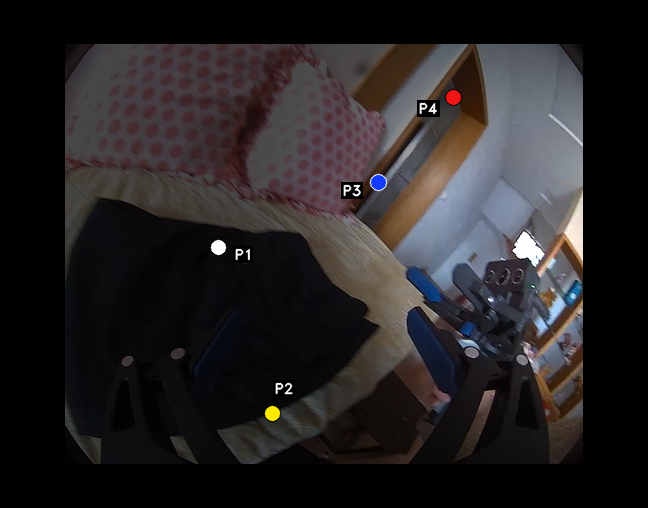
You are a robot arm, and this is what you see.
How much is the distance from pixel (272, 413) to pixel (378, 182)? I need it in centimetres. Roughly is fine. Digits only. 168
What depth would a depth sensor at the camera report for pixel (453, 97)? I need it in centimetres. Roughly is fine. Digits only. 111
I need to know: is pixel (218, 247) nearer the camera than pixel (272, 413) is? no
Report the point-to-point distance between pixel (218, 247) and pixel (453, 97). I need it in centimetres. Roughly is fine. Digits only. 201
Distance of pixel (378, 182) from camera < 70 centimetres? no
